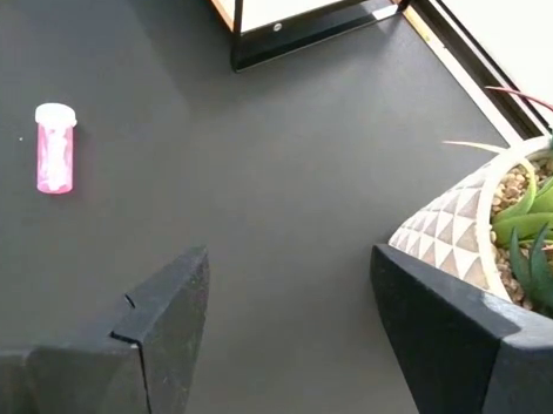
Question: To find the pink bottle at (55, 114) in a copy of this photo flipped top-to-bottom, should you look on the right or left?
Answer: left

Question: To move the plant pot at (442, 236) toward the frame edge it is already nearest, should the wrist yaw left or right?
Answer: left

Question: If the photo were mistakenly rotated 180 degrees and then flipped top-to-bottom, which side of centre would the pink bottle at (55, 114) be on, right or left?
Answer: right

